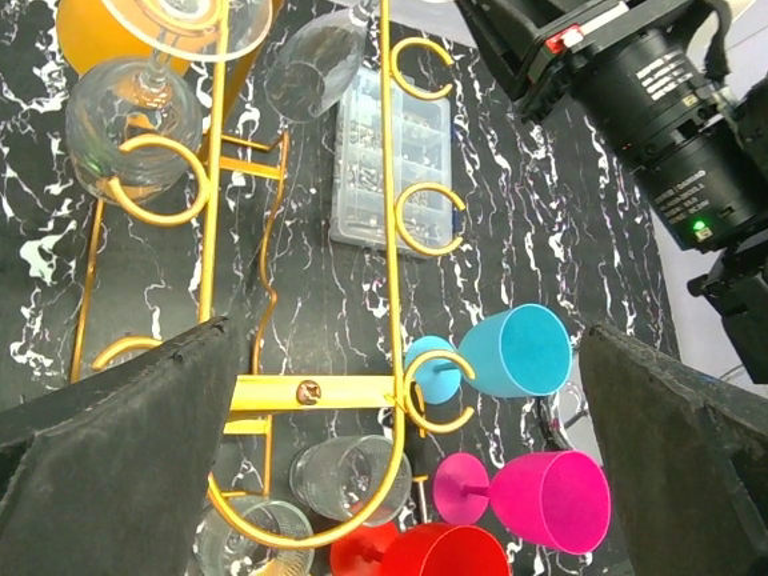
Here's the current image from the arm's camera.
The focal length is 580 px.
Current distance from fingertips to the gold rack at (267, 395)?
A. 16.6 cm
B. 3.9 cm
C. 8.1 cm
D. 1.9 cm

C

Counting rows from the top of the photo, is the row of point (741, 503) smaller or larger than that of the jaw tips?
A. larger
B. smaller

A

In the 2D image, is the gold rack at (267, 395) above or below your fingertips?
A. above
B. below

B

